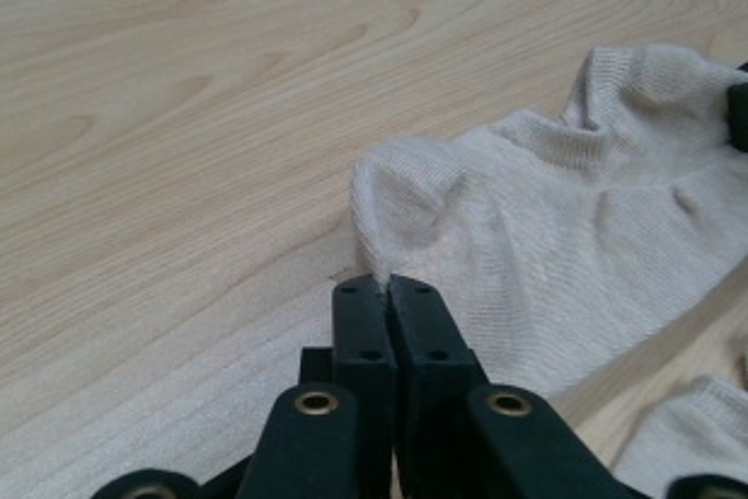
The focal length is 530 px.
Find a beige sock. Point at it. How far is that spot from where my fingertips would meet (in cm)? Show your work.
Where the fingertips would meet: at (374, 325), depth ~ 11.4 cm
Beige sock: at (572, 221), depth ~ 15.5 cm
Ahead = object depth - fingertip depth = 15.5 - 11.4 = 4.1 cm
Right of the fingertips ~ 6.2 cm
Down from the fingertips ~ -2.8 cm
Straight-line distance = sqrt(ahead**2 + right**2 + down**2) = sqrt(4.1**2 + 6.2**2 + (-2.8)**2) = 7.9 cm
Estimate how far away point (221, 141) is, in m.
0.197
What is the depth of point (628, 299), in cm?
14.1
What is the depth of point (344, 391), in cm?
7.4
